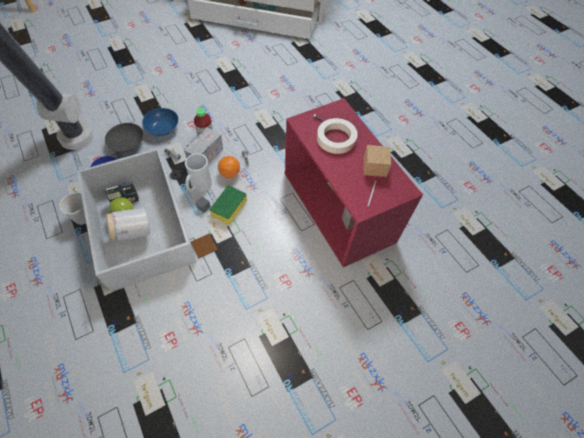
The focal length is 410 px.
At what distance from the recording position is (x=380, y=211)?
3.394 ft

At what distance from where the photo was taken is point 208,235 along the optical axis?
1.273 meters

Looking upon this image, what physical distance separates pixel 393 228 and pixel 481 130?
676mm

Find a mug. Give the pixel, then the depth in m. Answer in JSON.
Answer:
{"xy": [198, 176], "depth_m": 1.296}

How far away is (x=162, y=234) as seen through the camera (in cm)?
127.2

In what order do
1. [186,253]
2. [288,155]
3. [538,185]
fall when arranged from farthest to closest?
[538,185], [288,155], [186,253]

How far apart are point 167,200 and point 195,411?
2.165ft

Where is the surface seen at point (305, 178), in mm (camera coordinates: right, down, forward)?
(45, -139, 1397)

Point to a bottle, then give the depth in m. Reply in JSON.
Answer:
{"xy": [202, 121], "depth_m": 1.399}

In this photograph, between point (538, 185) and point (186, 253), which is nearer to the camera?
point (186, 253)

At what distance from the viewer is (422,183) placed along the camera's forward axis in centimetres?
141.8

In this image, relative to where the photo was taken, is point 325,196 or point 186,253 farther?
point 325,196

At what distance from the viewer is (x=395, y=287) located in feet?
3.982

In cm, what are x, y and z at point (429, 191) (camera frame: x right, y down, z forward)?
(46.4, -9.3, 140.1)

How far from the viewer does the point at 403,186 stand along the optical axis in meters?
1.079

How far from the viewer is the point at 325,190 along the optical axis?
1.374 meters

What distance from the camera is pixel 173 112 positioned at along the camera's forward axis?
59.32 inches

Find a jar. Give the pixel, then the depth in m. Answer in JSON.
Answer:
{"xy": [128, 224], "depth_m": 1.170}

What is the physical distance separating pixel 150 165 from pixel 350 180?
68.4cm

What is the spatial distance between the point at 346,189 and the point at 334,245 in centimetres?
25.4
